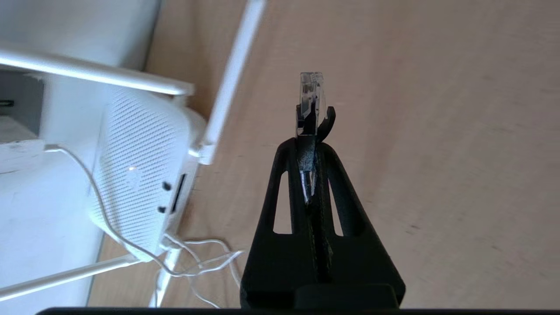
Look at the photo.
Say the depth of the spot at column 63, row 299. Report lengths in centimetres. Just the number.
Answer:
43.7
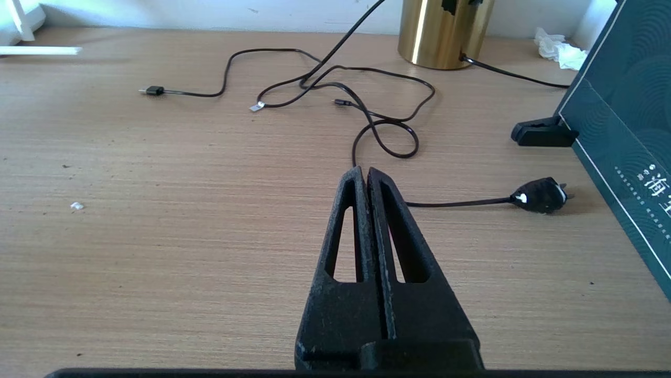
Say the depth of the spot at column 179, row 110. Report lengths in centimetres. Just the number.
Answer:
40.3
